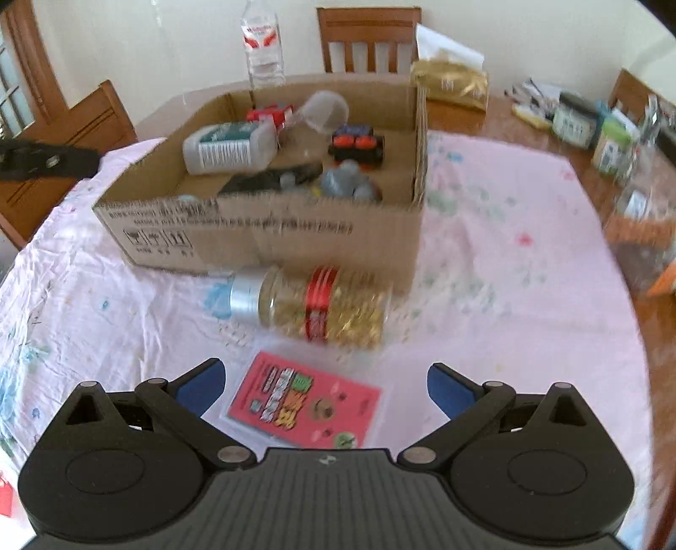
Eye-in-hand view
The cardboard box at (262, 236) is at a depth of 18.5cm.
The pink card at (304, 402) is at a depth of 16.6cm.
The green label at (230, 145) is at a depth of 26.1cm.
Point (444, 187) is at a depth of 28.0cm.
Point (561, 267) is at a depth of 21.1cm.
